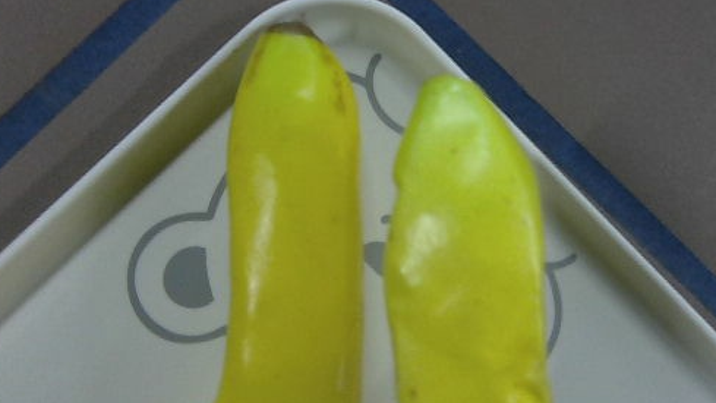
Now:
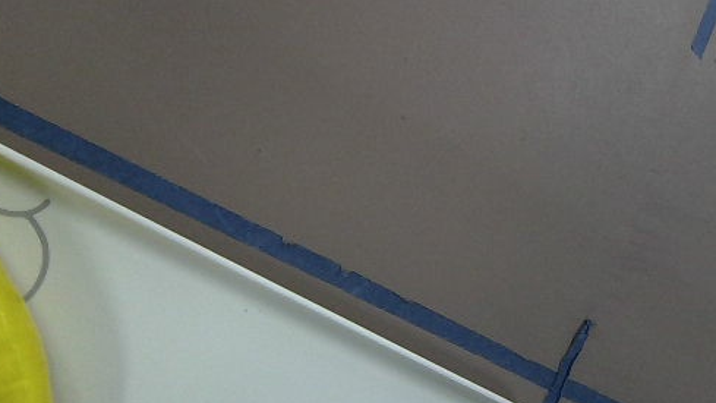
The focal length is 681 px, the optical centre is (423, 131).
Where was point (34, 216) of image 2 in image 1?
[554, 271]
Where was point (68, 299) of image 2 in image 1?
[568, 394]
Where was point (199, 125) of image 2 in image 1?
out of view
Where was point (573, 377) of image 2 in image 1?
out of view
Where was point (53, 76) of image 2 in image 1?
[608, 99]
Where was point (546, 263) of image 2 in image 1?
out of view
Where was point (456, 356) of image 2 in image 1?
out of view
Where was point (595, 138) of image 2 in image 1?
out of view
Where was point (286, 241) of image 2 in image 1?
out of view
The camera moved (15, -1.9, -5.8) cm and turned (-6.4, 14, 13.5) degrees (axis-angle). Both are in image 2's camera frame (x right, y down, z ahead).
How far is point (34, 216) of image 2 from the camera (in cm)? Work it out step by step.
Same point in image 1: (554, 271)
Lens distortion: small
With the camera's turn undone = (554, 271) rotated by (6.4, -14, -13.5) degrees = (406, 178)
Parallax in x = 406 − 34 = 372 px
Pixels from centre = 406 − 423 = -17 px
Depth = (focal length × move right − pixels from centre × move ahead) ÷ parallax = (681 × 15 − (-17) × (-5.8)) ÷ 372 = (10215 − 98.6) ÷ 372 = 10116.4 ÷ 372 = 27.2 cm
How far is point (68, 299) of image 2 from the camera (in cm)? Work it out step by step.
Same point in image 1: (568, 394)
Lens distortion: small
With the camera's turn undone = (568, 394) rotated by (6.4, -14, -13.5) degrees = (444, 285)
Parallax in x = 444 − 68 = 376 px
Pixels from centre = 444 − 423 = 21 px
Depth = (focal length × move right − pixels from centre × move ahead) ÷ parallax = (681 × 15 − 21 × (-5.8)) ÷ 376 = (10215 − (-121.8)) ÷ 376 = 10336.8 ÷ 376 = 27.5 cm
